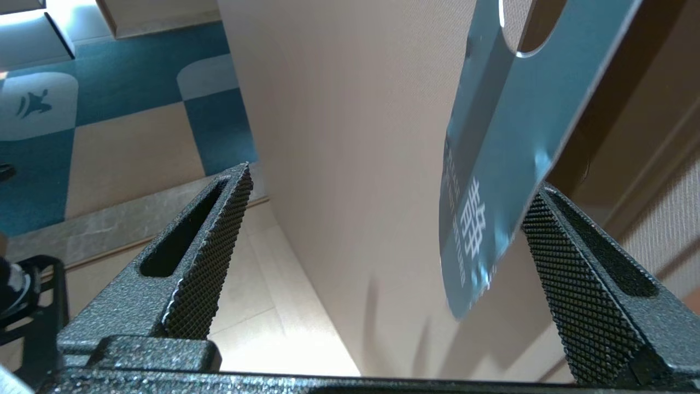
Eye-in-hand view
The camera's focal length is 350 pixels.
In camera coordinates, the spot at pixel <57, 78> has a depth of 6.8 feet.
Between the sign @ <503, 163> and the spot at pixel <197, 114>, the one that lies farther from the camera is the spot at pixel <197, 114>.
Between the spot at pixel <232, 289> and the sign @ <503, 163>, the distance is 3.8 feet.
